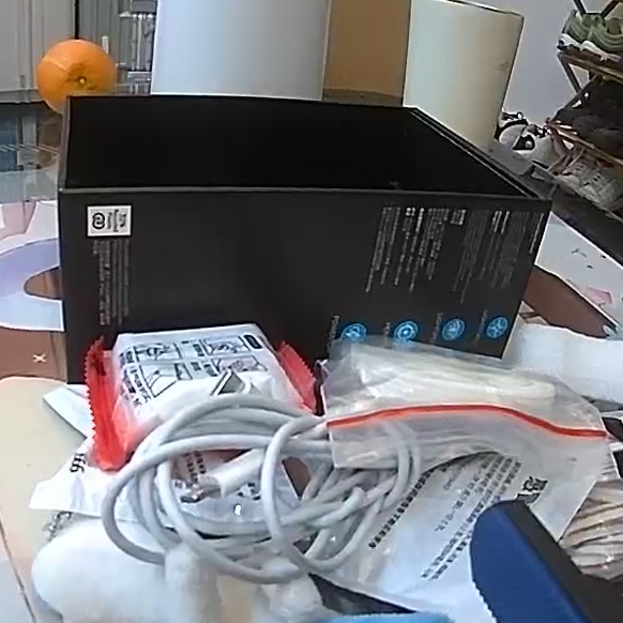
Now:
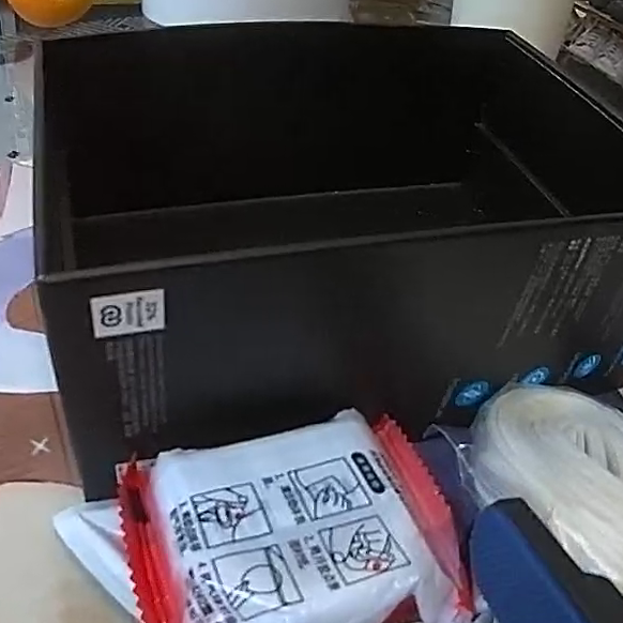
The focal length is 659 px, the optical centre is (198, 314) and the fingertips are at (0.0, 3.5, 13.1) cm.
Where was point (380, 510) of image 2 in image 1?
[255, 354]
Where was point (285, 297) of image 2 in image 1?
[209, 226]
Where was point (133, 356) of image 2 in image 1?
[109, 255]
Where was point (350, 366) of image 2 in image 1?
[257, 297]
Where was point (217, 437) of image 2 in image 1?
[158, 326]
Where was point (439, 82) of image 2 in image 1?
[348, 137]
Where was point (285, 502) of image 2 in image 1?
[193, 348]
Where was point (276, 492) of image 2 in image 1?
[189, 345]
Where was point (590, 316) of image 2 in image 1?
[441, 277]
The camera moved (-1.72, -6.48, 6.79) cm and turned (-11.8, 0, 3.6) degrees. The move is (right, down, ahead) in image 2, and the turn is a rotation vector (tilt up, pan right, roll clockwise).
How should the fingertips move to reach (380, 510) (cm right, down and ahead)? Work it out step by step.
Same point in image 1: (255, 354)
Lens distortion: large, but it has little effect on this depth
Corrected for the turn = (255, 354) rotated by (11.8, 0, -3.6) degrees = (254, 214)
Parallax in y = 214 - 510 = -296 px
Pixels from centre = 214 - 314 = -100 px
Depth = (focal length * move down - pixels from centre * move ahead) / parallax = (659 * (-6.48) - (-100) * 6.79) / (-296) = (-4270.32 - (-679)) / (-296) = -3591.32 / (-296) = 12.1 cm
Right of the camera ≈ 3.5 cm
Down from the camera ≈ 3.8 cm
From the fingertips = (right, down, depth) - fingertips = (3.5, 3.8, 12.1) - (0.0, 3.5, 13.1) = (3.5, 0.3, -1.0) cm
Between the fingers? maybe
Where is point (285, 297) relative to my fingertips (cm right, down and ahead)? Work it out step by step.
Same point in image 1: (209, 226)
Lens distortion: small
Corrected for the turn = (209, 226) rotated by (11.8, 0, -3.6) degrees = (199, 81)
Parallax in y = 81 - 297 = -216 px
Pixels from centre = 81 - 314 = -233 px
Depth = (focal length * move down - pixels from centre * move ahead) / parallax = (659 * (-6.48) - (-233) * 6.79) / (-216) = (-4270.32 - (-1582.07)) / (-216) = -2688.25 / (-216) = 12.4 cm
Right of the camera = (x - centre x) * depth / focal length = (285 - 198) * 12.4 / 659 = 1.6 cm
Down from the camera = (y - centre y) * depth / focal length = (297 - 314) * 12.4 / 659 = -0.3 cm
From the fingertips = (right, down, depth) - fingertips = (1.6, -0.3, 12.4) - (0.0, 3.5, 13.1) = (1.6, -3.8, -0.7) cm
Between the fingers? no
